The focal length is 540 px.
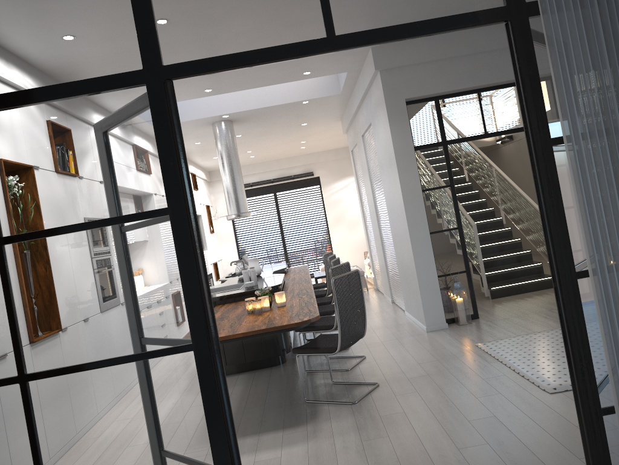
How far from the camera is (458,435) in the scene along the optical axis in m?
3.37

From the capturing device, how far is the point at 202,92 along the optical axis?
22.3 feet

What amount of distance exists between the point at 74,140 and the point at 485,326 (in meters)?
5.12

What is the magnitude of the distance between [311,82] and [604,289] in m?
6.91

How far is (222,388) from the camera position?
1979 millimetres

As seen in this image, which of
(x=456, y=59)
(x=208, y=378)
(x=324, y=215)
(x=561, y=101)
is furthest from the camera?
(x=324, y=215)

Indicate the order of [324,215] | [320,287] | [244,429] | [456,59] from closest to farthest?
[244,429] < [456,59] < [320,287] < [324,215]

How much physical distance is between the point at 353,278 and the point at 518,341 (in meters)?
1.83

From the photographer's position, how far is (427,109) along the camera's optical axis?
643 cm

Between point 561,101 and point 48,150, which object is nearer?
point 561,101

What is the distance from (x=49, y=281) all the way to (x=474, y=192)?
8757mm

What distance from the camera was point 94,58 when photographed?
79.0 inches

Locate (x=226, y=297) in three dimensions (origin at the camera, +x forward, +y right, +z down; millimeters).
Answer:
(5758, -887, 849)

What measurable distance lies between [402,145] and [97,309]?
4.77 m

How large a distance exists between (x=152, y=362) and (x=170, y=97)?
99 centimetres

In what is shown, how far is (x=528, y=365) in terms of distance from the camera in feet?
14.3

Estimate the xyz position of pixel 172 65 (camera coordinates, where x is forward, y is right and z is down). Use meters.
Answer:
(2.00, -0.51, -0.57)

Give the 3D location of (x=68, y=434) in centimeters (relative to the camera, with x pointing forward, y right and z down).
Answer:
(198, -89, 80)

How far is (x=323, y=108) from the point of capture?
9082 mm

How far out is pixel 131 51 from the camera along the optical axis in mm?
2007

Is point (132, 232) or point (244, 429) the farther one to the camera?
point (244, 429)

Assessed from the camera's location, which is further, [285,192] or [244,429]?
[285,192]

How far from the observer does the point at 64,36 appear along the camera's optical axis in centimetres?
200
